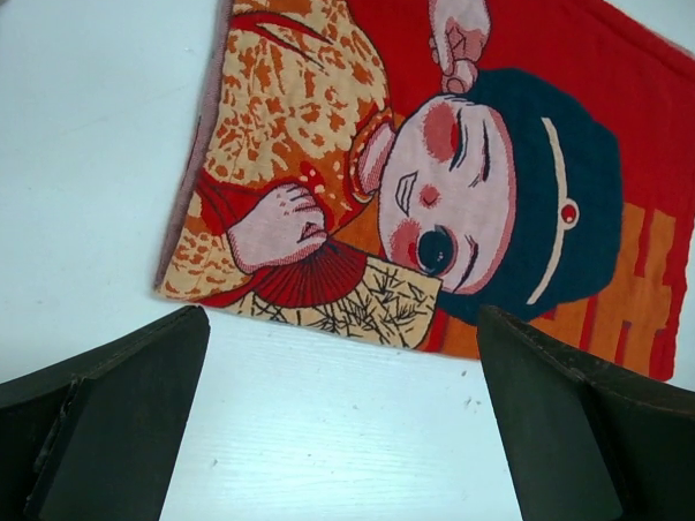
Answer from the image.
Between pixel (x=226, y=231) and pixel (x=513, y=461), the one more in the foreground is pixel (x=513, y=461).
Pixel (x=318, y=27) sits 340mm from the camera.
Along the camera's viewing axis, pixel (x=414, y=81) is 371mm out.
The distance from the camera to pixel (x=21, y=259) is 282mm.
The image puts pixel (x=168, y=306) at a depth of 313mm.
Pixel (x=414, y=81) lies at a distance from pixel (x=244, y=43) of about 138mm.
